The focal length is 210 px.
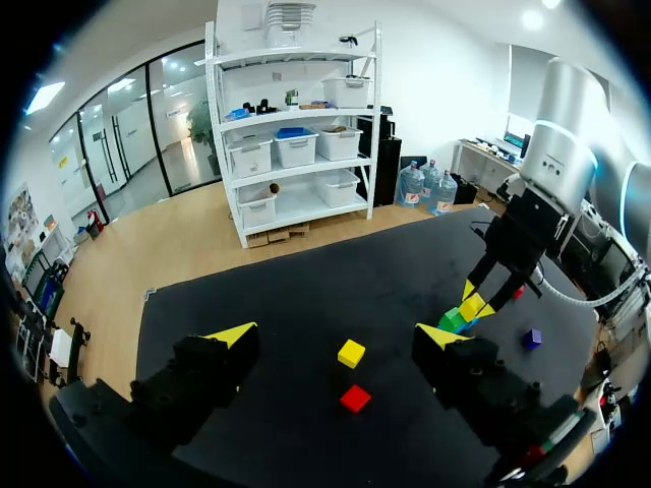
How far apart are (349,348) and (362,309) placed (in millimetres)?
99

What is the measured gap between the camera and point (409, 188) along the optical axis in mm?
2025

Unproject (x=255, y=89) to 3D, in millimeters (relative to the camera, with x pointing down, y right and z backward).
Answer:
(-1277, -638, -1287)

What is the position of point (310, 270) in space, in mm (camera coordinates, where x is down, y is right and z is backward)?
(48, -52, -455)

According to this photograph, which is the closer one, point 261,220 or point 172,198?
point 261,220

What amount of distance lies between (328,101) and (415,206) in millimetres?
1394

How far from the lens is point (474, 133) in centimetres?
212.9

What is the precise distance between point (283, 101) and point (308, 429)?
1.949m

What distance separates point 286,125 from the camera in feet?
5.122

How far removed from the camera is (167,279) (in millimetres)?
1370

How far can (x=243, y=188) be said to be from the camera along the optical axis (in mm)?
1548

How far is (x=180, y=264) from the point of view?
1.493 m

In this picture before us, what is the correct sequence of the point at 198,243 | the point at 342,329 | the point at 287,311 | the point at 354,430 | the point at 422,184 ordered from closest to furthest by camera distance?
1. the point at 354,430
2. the point at 342,329
3. the point at 287,311
4. the point at 198,243
5. the point at 422,184

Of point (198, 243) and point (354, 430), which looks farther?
point (198, 243)

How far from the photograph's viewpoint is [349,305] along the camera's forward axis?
388mm

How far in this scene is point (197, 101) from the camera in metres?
1.852

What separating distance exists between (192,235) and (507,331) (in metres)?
2.339

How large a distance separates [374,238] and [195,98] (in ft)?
9.819

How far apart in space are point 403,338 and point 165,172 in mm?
3457

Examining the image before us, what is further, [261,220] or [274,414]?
[261,220]

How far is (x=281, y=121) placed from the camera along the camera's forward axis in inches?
60.02

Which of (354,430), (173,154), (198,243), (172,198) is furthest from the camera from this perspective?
(172,198)

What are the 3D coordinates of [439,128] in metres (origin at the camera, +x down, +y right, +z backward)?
(-1.399, 1.222, -1.995)
